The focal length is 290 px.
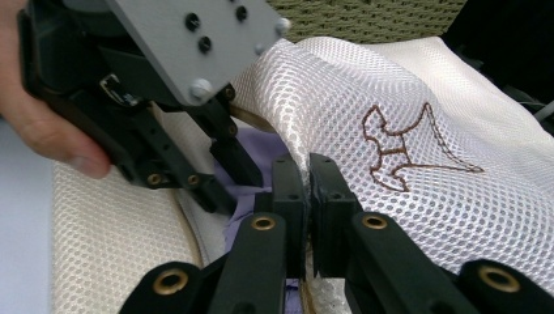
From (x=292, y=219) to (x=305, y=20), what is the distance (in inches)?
9.73

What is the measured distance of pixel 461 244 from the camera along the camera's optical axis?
137 mm

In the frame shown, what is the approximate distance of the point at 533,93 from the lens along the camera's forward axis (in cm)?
159.7

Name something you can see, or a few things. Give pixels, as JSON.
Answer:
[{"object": "mesh bag", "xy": [392, 98]}]

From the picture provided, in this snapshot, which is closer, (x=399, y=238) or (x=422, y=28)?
(x=399, y=238)

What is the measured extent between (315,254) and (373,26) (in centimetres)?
32.2

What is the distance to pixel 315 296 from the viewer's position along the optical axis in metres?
0.088

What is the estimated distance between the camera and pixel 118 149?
0.122 m

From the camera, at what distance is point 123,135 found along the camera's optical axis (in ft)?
0.396

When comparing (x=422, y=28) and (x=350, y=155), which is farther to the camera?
(x=422, y=28)

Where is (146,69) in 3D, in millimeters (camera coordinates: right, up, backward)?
(-43, 29, -93)

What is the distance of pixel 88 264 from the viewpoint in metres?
0.158

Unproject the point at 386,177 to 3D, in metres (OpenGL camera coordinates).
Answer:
(0.062, -0.012, -0.160)

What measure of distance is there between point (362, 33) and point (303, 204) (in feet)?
1.019

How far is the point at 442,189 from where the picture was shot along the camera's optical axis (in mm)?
159

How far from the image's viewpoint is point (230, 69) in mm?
94

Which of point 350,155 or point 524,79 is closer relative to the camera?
point 350,155

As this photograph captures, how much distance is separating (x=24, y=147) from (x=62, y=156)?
111 mm
